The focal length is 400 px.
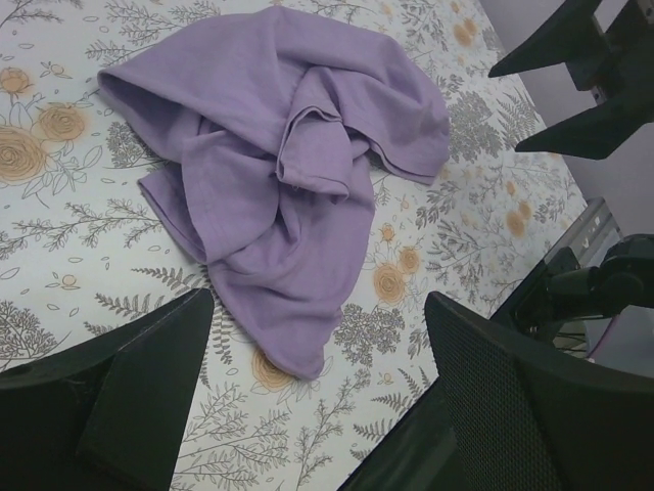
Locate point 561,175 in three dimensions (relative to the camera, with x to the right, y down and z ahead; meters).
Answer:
(0.406, -0.123, 0.664)

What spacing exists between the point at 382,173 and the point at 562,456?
0.40 m

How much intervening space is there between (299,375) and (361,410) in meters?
0.08

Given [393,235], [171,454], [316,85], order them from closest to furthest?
[171,454] → [316,85] → [393,235]

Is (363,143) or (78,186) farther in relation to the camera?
(363,143)

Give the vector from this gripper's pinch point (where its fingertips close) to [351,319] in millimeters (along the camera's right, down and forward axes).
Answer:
(31, 47, 221)

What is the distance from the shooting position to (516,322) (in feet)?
1.62

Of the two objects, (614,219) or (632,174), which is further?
(614,219)

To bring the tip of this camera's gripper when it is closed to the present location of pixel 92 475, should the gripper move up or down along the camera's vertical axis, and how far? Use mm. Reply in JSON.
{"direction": "down", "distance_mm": 25}

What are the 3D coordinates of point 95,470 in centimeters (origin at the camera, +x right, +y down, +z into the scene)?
(-4.3, 4.2, 7.6)

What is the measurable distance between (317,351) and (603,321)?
1.718 ft

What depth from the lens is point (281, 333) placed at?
31.3cm

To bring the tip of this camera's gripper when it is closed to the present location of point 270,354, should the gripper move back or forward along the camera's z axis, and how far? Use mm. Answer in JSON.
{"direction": "forward", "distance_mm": 158}

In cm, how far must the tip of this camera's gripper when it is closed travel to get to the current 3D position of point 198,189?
17.9

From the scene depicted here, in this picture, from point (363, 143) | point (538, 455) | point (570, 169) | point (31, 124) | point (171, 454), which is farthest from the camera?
point (570, 169)

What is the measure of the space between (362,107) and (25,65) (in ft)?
0.91

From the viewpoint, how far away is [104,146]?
0.29 m

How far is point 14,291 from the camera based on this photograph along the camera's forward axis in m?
0.24

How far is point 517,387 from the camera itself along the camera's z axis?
0.08 m

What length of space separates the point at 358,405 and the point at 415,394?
6.8cm

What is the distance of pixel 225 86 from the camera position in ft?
0.99

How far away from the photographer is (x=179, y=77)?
302 millimetres

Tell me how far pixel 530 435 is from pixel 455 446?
0.37 meters

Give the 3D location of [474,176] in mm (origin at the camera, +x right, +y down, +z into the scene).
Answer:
(208, -97, 532)

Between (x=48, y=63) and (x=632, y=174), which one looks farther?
(x=632, y=174)

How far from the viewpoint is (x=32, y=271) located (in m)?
0.25

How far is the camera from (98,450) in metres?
0.08
